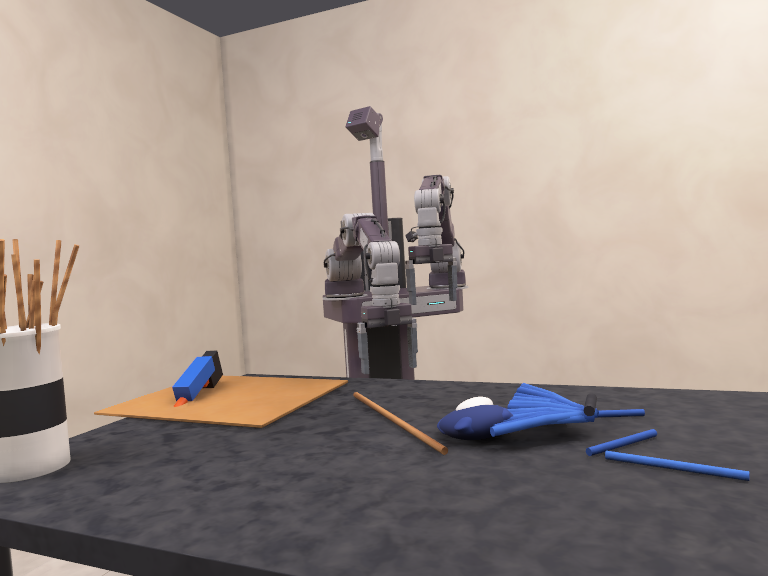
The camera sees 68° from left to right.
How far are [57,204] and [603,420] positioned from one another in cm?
252.5

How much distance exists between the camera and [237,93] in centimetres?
373.3

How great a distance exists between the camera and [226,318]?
372.7 cm

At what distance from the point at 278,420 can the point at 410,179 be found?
2181 millimetres

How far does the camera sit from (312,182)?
3.572 metres

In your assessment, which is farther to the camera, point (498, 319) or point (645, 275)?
point (498, 319)

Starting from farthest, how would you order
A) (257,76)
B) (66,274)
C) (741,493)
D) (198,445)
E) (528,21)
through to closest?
1. (257,76)
2. (528,21)
3. (198,445)
4. (66,274)
5. (741,493)

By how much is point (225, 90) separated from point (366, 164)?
1158 mm

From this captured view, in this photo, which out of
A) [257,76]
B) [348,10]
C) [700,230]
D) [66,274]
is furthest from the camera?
[257,76]

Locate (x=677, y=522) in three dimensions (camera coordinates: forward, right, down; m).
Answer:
(0.794, 0.411, 0.328)

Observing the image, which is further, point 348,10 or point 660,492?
point 348,10

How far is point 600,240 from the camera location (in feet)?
9.665

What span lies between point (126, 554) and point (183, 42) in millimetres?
3316

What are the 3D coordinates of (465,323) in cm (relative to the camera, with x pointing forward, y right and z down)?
(326.2, 46.9, 20.4)

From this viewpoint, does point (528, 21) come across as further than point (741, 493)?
Yes

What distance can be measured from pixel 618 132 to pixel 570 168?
0.283 metres

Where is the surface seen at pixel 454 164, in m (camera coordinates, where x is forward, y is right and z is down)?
(3.211, 0.399, -0.699)

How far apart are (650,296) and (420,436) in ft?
6.993

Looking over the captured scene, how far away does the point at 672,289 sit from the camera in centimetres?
283.5

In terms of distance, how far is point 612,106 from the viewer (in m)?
2.873

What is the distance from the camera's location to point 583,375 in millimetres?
3033

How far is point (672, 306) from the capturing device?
2841mm

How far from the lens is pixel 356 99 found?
3.410 metres
